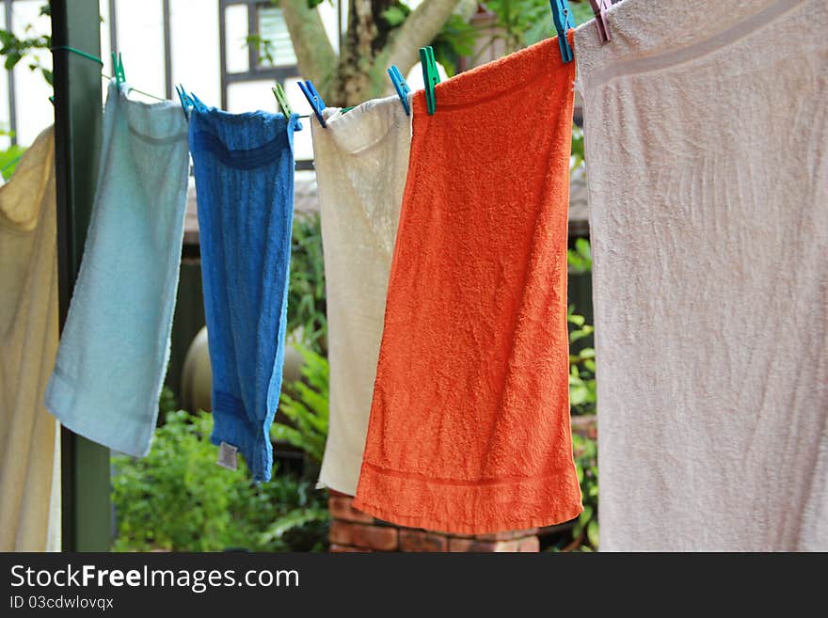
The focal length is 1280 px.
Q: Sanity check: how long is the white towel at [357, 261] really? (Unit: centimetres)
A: 59
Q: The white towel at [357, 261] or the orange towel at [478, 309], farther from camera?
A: white towel
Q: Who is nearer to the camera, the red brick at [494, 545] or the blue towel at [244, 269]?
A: blue towel
